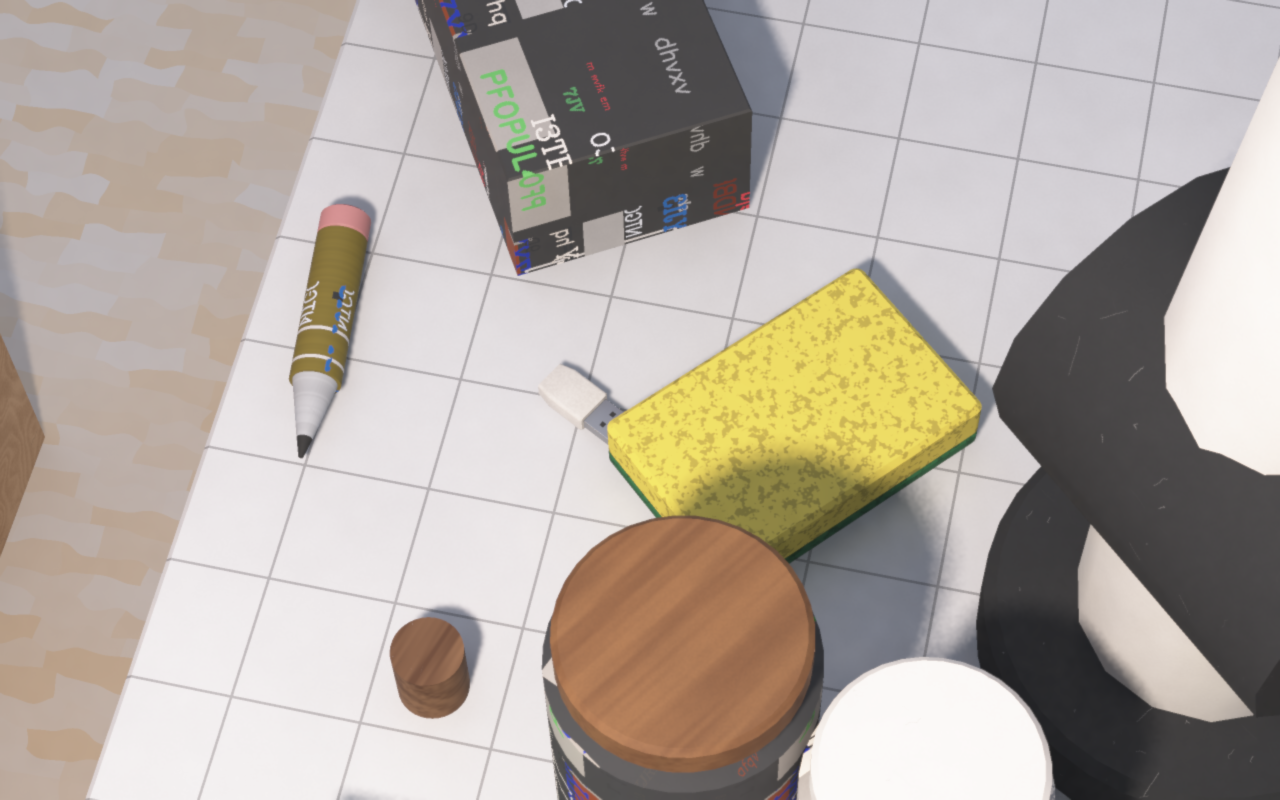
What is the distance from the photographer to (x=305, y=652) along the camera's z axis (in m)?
0.932

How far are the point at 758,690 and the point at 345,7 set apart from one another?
119.3 centimetres

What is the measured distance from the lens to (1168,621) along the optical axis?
32.68 inches

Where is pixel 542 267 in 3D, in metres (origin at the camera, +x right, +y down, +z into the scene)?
(-0.036, -0.048, 1.004)

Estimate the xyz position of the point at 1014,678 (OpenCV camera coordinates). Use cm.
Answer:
(12.1, 9.0, 88.7)

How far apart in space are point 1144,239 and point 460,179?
331 millimetres

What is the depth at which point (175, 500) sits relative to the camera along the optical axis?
5.564 feet

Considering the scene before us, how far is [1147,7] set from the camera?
1059 millimetres

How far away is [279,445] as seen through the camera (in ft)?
3.188

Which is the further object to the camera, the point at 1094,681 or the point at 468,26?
the point at 468,26

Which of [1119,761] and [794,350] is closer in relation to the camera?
[1119,761]

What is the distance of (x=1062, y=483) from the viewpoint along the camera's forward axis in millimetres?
812

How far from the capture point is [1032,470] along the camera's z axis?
3.155 feet

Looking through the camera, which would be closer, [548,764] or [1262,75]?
[548,764]

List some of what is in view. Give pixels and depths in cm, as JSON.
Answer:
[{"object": "USB stick", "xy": [578, 401], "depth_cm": 96.9}, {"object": "jar", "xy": [681, 667], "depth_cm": 76.7}]

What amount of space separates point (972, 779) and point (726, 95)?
0.301 metres

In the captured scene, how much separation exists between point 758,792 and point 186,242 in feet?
3.530

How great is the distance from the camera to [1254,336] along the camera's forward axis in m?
0.710
